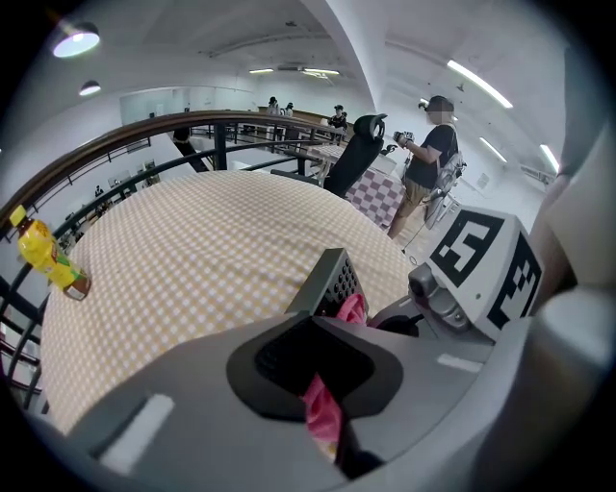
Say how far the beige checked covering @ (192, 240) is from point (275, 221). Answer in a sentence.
Measured in 3D, the distance from the beige checked covering @ (192, 240) to point (275, 221) is 0.216 m.
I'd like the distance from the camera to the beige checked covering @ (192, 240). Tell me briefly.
The depth at the beige checked covering @ (192, 240) is 0.286 m.
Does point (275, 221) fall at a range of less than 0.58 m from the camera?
yes
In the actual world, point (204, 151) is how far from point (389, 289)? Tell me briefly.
The Euclidean distance from point (204, 151) to point (389, 289) measures 1.172 m.
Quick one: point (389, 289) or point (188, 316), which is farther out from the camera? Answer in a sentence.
Comparing point (188, 316) with point (389, 289), the object at greater depth is point (389, 289).
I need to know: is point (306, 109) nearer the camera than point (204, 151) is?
no
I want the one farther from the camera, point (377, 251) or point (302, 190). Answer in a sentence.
Between point (377, 251) and point (302, 190), the one lying at greater depth is point (302, 190).
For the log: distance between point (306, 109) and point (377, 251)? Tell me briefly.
Between point (306, 109) and point (377, 251), the distance is 8.107 m.
